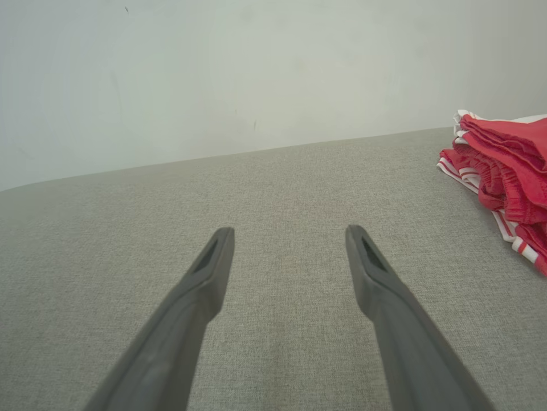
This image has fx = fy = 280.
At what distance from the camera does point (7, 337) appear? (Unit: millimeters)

about 233 mm

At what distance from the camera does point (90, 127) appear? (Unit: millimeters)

about 682 mm

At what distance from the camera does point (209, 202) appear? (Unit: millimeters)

about 337 mm

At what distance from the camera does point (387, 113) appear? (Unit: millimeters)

about 596 mm

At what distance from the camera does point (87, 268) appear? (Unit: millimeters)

about 279 mm

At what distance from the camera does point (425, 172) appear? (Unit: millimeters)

about 311 mm

